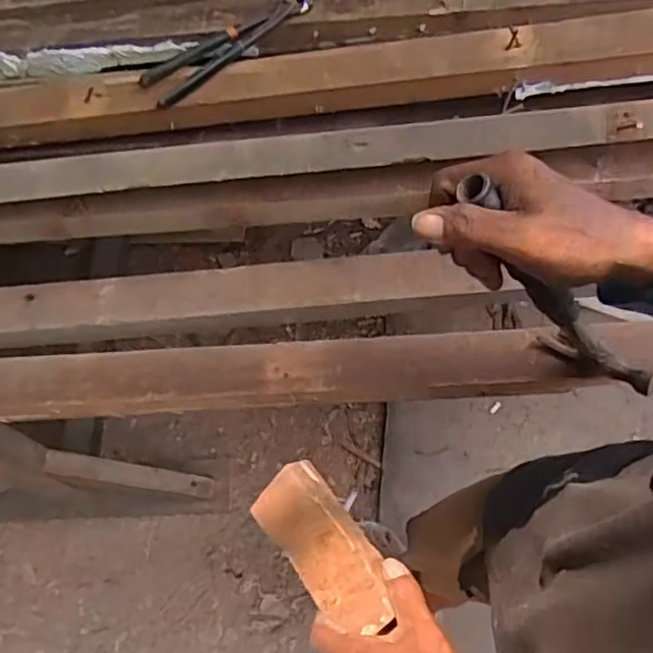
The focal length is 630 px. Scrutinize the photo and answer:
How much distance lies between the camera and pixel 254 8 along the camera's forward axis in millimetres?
757

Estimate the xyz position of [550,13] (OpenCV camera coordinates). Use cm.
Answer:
(25.4, -35.5, 69.9)

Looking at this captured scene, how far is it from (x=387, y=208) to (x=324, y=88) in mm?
154

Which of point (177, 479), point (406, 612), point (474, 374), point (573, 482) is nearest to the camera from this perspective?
point (406, 612)

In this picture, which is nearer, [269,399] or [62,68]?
[269,399]

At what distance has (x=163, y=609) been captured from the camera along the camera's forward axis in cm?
129.0

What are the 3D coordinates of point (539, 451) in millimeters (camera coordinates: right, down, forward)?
(470, 275, 1361)

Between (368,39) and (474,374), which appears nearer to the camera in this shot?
(474,374)

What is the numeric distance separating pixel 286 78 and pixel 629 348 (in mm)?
476

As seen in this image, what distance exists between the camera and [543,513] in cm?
52.8

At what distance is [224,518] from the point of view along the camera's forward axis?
4.467 feet

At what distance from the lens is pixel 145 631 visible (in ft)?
4.173

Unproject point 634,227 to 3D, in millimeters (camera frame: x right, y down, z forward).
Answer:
(179, -58, 357)

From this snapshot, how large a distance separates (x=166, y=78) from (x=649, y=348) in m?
0.609

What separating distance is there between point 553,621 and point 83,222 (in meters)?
0.661

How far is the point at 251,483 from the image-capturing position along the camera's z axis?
4.583 feet

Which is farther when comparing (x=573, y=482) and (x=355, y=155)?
(x=355, y=155)

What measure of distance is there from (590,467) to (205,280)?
0.439 meters

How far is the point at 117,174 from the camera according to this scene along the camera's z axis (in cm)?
70.8

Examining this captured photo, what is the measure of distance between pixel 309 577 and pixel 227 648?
86.8cm

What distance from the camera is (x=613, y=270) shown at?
36.0cm

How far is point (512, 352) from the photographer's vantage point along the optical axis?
2.102 feet

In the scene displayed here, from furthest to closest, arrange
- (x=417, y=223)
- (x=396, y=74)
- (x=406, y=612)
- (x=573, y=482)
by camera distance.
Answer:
(x=396, y=74) > (x=573, y=482) > (x=406, y=612) > (x=417, y=223)
